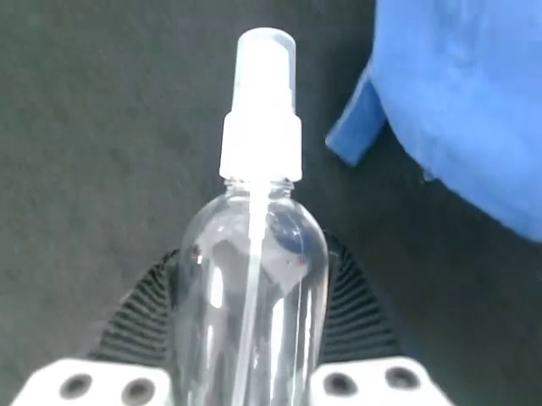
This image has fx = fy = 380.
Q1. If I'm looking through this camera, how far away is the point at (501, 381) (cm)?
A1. 12.4

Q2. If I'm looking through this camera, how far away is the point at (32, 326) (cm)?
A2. 16.5

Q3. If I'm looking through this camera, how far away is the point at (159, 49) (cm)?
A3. 15.9

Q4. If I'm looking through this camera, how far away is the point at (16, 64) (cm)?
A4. 17.5

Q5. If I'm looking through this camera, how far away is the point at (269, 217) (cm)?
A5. 10.9

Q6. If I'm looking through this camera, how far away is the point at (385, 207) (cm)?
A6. 13.3

